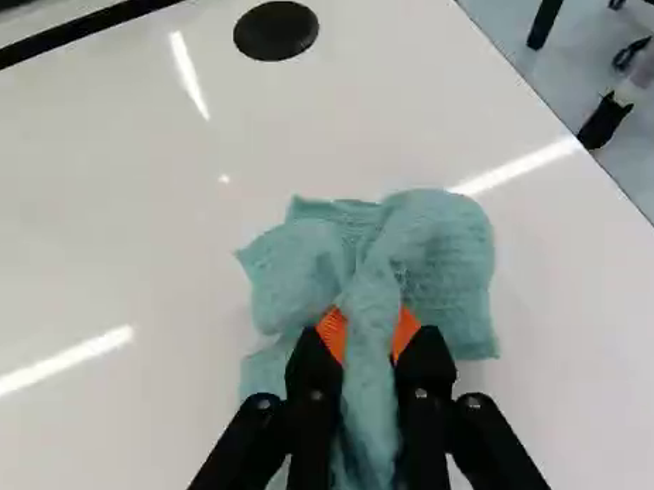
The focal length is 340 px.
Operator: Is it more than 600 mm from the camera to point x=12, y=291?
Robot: No
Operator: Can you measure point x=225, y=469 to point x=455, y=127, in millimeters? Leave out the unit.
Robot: 301
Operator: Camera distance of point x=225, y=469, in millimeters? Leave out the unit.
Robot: 102
